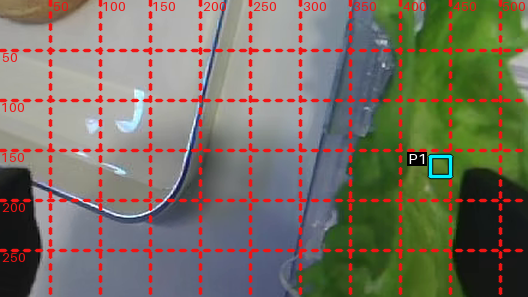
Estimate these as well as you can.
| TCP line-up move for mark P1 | right: 4.2 centimetres, then up: 0.2 centimetres |
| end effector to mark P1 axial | 0.8 centimetres |
